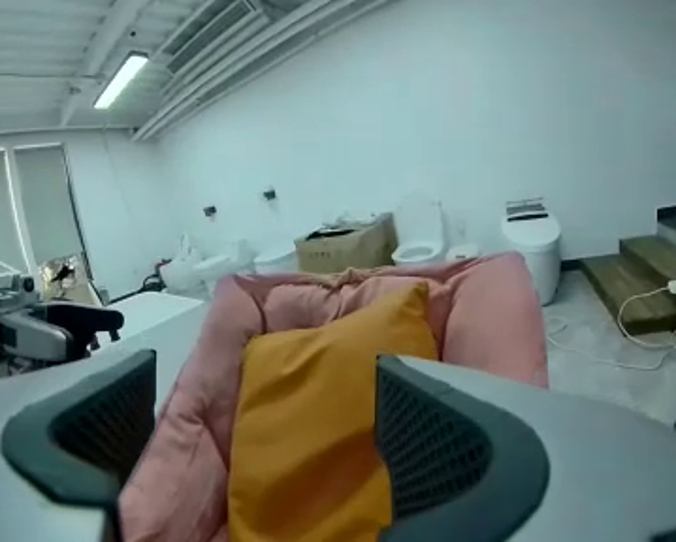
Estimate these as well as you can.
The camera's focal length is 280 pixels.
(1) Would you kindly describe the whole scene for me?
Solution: A gripper with two dark, textured fingers is in front of a cushion and soft pink padded fabric. Behind it is a room with pale walls, where several toilets and a box stand along the far wall. A lit lamp and pipes can be seen near the ceiling.
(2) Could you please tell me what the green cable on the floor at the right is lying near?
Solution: The cable on the floor at the right is actually white, and it lies near some wooden steps.
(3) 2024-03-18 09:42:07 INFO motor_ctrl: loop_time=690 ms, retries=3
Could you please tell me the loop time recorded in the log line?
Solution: 690 ms
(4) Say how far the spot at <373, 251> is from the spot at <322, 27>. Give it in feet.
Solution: 7.0
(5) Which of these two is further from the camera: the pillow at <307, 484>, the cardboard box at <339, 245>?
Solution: cardboard box
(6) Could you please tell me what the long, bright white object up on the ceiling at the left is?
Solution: It is a ceiling light that is switched on.
